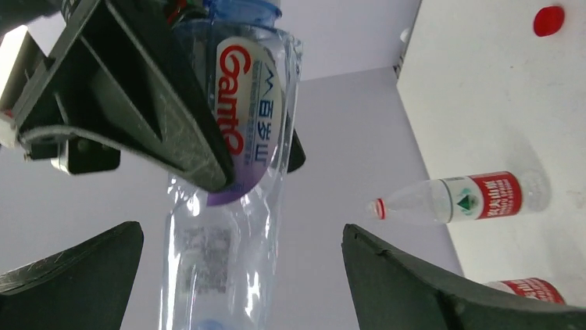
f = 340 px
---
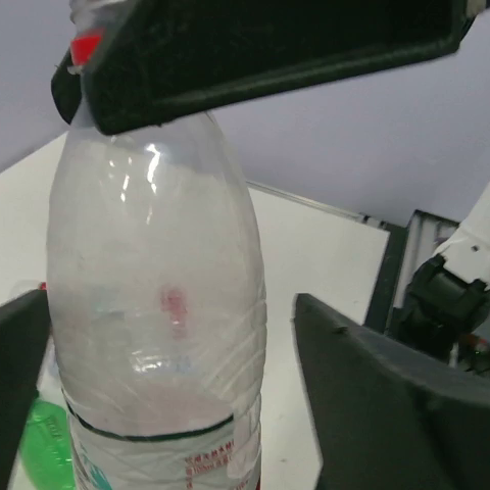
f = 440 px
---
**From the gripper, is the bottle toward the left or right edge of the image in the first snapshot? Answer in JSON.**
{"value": "right"}

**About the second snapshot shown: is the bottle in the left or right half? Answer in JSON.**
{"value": "left"}

